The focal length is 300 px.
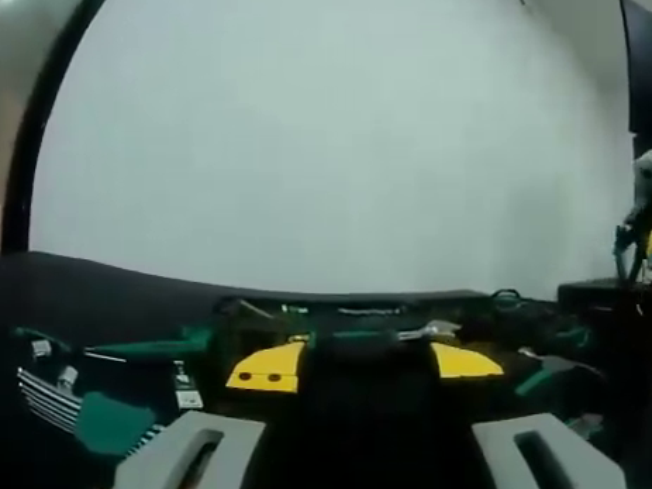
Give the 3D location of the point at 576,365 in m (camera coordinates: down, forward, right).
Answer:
(0.113, 0.172, 0.204)

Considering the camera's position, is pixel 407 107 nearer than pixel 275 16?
No

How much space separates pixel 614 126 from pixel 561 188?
4.539 ft

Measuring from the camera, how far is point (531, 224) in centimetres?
96.2

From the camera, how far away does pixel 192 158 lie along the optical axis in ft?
1.783

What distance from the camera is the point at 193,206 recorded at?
55.5 centimetres

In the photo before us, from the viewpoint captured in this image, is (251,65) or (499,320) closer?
(499,320)

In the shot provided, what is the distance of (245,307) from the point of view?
31.8 cm

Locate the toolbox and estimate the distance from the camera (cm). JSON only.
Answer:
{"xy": [386, 330], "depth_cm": 29.7}

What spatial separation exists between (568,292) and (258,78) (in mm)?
1491

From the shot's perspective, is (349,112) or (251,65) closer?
(251,65)

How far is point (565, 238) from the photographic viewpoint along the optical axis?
108.5 cm

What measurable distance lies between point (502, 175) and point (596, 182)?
1.078 meters

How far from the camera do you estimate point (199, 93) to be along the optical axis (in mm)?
531

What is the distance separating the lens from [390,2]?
66.7cm

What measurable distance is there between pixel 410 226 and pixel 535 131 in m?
0.783

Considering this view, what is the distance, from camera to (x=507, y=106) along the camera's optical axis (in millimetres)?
870

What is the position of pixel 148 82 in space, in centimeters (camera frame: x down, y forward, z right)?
(-32.0, 48.5, -39.5)
